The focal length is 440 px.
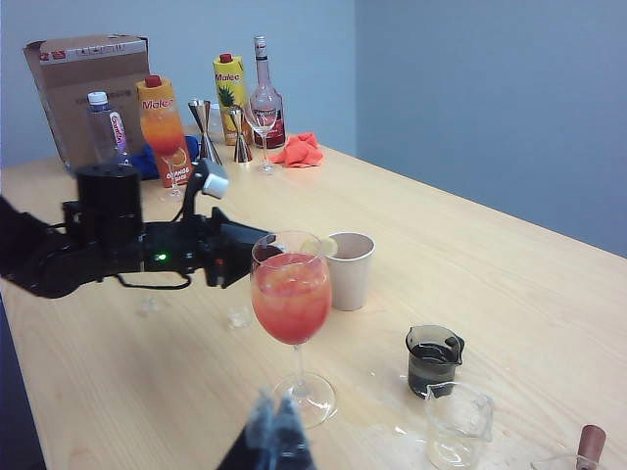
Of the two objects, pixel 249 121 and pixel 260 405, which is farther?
pixel 249 121

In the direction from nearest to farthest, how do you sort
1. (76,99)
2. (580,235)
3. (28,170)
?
(76,99)
(28,170)
(580,235)

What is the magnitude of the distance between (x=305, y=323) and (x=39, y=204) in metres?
0.87

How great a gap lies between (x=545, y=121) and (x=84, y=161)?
136.3 cm

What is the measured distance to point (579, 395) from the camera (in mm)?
489

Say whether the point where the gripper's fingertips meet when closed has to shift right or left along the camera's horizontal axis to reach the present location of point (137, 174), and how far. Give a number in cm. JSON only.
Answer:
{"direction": "left", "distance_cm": 17.8}

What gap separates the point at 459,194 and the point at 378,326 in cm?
137.4

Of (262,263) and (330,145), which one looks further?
(330,145)

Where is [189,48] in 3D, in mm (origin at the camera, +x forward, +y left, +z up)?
(1607, 465, 665)

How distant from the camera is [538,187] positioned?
1552 millimetres

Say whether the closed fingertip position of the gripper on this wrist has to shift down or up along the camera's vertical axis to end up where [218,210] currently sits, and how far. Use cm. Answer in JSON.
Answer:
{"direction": "up", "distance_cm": 6.6}

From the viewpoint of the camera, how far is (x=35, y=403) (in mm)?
515

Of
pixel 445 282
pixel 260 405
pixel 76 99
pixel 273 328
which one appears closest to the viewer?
pixel 273 328

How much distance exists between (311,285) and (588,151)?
1329 millimetres

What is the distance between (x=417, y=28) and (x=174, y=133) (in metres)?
1.16

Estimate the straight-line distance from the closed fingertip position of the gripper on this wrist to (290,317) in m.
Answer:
0.30

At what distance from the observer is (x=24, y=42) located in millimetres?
1328

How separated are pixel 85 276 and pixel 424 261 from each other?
0.49m

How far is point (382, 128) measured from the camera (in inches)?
82.08

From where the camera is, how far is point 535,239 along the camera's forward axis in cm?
76.7

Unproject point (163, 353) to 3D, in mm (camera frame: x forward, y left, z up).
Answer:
(576, 201, -155)

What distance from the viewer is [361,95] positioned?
2116 millimetres

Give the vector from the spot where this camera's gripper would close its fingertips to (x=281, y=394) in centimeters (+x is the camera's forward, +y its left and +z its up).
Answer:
(41.3, 3.4, -14.6)

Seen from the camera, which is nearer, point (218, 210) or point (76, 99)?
point (218, 210)

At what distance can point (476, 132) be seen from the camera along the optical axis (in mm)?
1674

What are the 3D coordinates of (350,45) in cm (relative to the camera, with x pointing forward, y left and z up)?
(199.5, -13.9, 84.0)

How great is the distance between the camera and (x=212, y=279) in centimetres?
48.0
